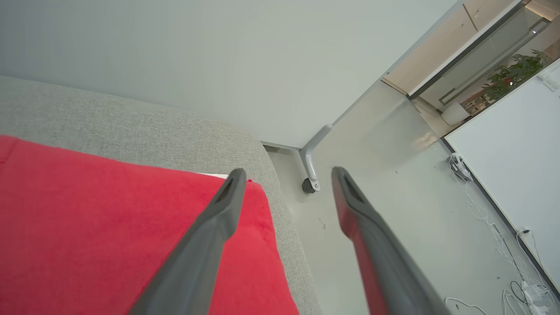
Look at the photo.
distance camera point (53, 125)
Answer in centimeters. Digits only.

19.7

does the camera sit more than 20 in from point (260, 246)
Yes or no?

No

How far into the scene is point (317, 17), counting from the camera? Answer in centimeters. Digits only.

45.9

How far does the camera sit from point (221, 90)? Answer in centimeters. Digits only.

56.0

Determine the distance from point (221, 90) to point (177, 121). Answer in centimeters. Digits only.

29.6

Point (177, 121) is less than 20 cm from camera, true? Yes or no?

No

